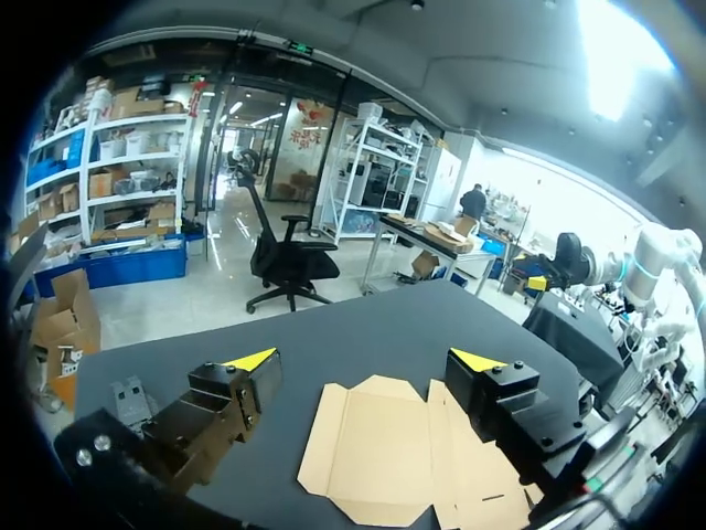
Between the spot at pixel (477, 368) and the spot at pixel (295, 273), what's closest to the camera?
the spot at pixel (477, 368)
Say whether the spot at pixel (220, 236) is located less than 370 cm from the camera that shot this.
yes
Where along the depth axis is the spot at pixel (205, 276), counting from the camera?
172 cm
What's the range from the camera to the spot at pixel (456, 413)?
34 cm
Judging from the image, how far is the spot at pixel (456, 413) from the spot at pixel (477, 368)?
35 cm
Does the spot at pixel (495, 130) or the spot at pixel (194, 194) sit farther from the camera?
the spot at pixel (495, 130)
